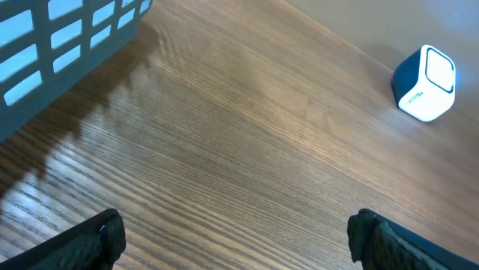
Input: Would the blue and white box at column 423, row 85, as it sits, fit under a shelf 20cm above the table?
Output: Yep
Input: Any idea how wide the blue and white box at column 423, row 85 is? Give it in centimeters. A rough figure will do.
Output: 14
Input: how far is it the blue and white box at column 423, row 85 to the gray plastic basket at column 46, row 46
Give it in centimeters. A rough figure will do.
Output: 54
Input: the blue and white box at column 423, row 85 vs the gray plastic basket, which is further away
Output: blue and white box
